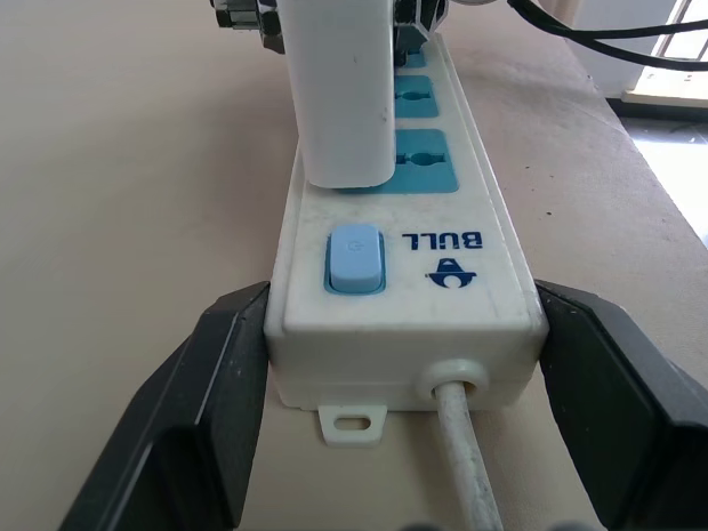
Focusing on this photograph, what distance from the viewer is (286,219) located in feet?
0.37

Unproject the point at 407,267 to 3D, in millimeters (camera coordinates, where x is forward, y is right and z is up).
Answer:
(97, 11, 0)

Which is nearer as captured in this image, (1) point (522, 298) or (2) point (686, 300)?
(1) point (522, 298)

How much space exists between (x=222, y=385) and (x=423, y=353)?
0.04m

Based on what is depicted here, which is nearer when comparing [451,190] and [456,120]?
[451,190]

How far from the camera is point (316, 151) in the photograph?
0.11 meters

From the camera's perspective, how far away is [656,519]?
6.4 centimetres

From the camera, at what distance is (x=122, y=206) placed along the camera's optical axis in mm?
157

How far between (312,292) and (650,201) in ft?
0.47

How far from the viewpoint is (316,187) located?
0.12m

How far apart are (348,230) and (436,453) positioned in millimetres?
54

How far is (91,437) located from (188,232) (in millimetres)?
69

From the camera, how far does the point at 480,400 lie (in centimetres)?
10.1

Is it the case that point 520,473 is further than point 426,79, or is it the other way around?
point 426,79

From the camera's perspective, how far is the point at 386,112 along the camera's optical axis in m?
0.10

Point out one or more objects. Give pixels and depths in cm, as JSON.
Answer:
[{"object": "power strip", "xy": [400, 274], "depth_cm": 9.6}]

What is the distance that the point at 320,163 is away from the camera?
0.11 metres

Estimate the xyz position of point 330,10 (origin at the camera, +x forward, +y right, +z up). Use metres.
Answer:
(0.086, -0.005, 0.049)
